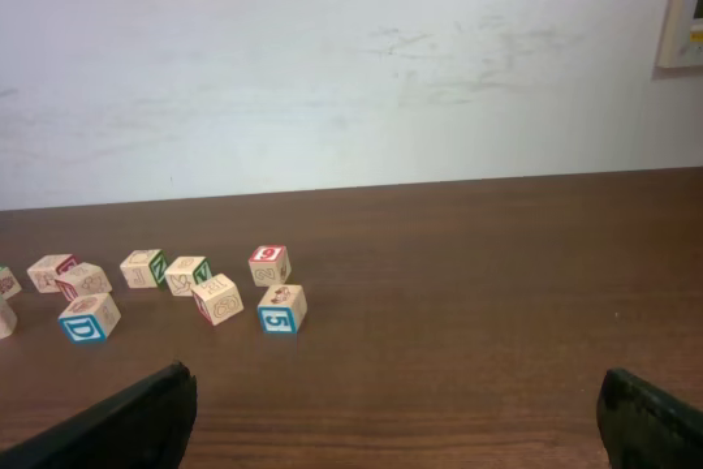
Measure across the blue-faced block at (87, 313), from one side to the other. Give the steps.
True span ≈ 4.4 cm
Edge pixels: (79, 297), (101, 341)
Span in pixels = sqrt((101 - 79)^2 + (341 - 297)^2) = 49 px
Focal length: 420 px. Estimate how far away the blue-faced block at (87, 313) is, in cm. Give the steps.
Distance = focal length * true span / span in pixels = 420 * 4.4 / 49 = 37.7 cm
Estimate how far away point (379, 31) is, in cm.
53.3
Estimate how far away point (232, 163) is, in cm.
62.1
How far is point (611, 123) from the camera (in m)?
0.585
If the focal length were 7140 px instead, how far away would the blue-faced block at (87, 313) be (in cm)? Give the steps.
Distance = focal length * true span / span in pixels = 7140 * 4.4 / 49 = 641.1 cm
